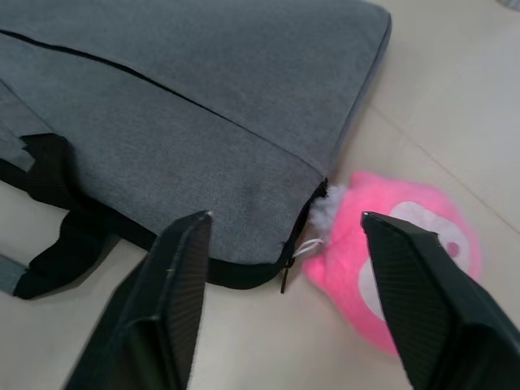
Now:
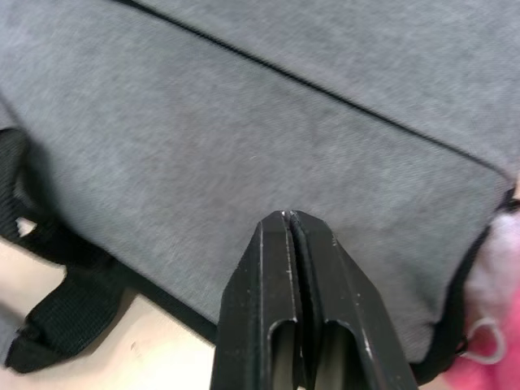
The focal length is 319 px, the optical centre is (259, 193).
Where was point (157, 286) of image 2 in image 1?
on the gripper
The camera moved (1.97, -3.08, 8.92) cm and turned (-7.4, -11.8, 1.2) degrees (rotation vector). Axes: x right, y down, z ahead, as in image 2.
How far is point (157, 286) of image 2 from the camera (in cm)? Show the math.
Same point in image 1: it moves with the camera, so can't triangulate
Depth by eye ≈ 11.9 cm
